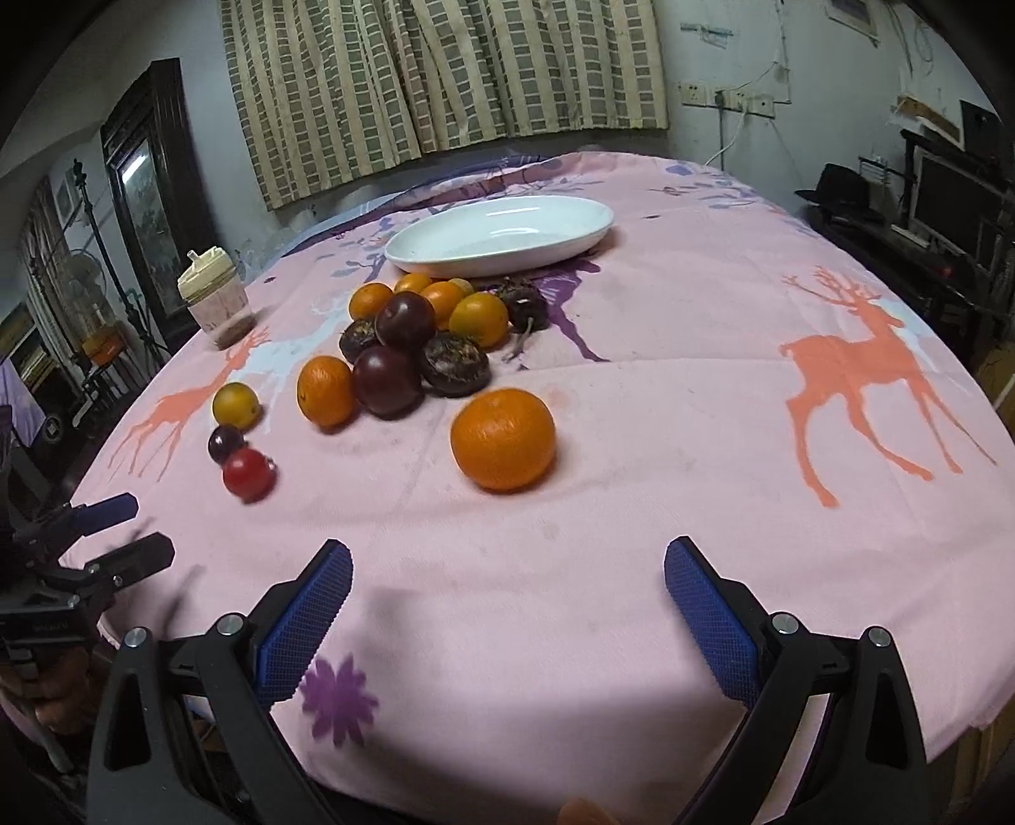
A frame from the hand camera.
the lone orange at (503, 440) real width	45 mm
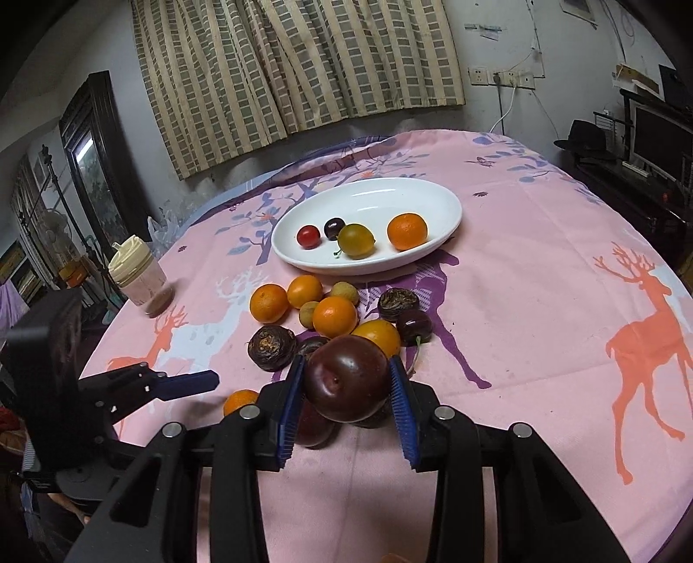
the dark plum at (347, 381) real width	35 mm
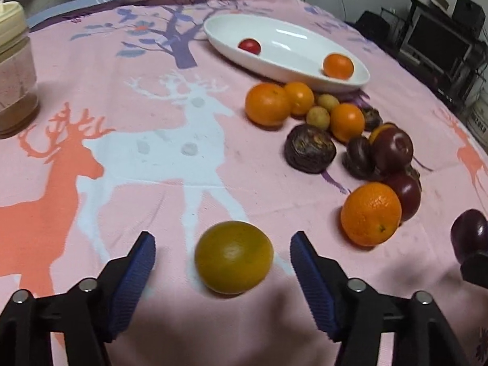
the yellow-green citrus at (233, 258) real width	39 mm
